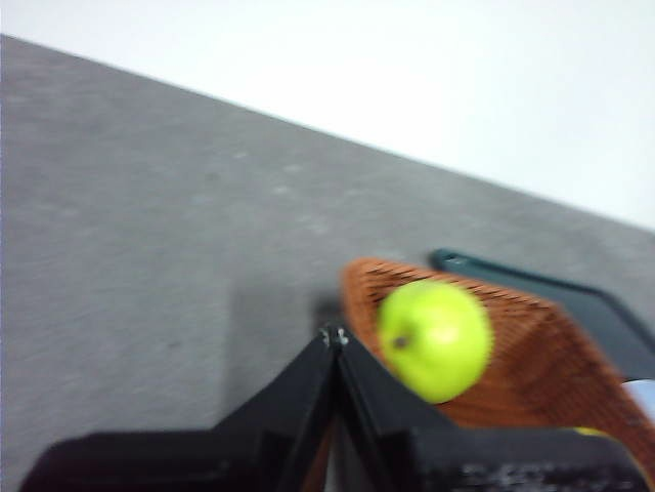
Determine whether the gripper is lined up with the green apple to a tolerance of 5cm.
=> no
Is the green apple still farther away than 22cm along the line the tool tip is pointing?
=> no
How far must I push the gripper forward so the fingertips line up with the brown wicker basket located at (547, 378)? Tell me briefly.
=> Something like 17.6cm.
What vertical jog, in the gripper's own frame, puts the fingertips in line with the brown wicker basket? Tell me briefly.
=> 14.2cm down in the wrist view.
Tell me whether the brown wicker basket is left or right of the end effector. Tell me briefly.
=> Right, no doubt.
